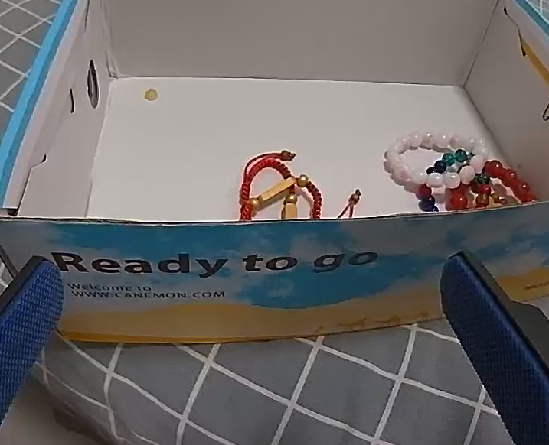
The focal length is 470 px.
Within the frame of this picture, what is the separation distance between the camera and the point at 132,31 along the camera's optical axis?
32.6 centimetres

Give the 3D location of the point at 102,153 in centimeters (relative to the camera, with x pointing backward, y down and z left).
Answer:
(-31.2, -4.6, 12.1)

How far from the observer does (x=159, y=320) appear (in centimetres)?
21.6

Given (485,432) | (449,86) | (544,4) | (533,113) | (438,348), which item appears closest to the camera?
(485,432)

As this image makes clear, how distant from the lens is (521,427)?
0.076 meters

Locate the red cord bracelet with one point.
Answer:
(280, 184)

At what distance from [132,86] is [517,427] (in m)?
0.354

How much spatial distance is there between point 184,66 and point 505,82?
0.887 feet

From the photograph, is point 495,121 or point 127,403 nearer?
point 127,403

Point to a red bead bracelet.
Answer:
(498, 184)

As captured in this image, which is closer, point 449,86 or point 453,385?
point 453,385

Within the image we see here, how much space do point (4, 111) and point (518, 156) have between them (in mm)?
418

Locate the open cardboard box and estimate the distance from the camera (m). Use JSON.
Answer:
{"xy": [321, 281], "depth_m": 0.198}

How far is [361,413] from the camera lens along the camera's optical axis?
0.765ft

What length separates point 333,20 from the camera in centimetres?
34.4

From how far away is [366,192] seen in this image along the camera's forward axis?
323 mm

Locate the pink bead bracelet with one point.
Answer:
(433,157)

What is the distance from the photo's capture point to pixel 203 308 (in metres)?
0.208

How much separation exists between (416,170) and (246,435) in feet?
0.698

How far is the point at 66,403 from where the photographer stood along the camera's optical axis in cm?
26.1

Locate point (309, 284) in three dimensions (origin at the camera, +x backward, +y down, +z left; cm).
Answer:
(-19.8, 2.6, -1.5)
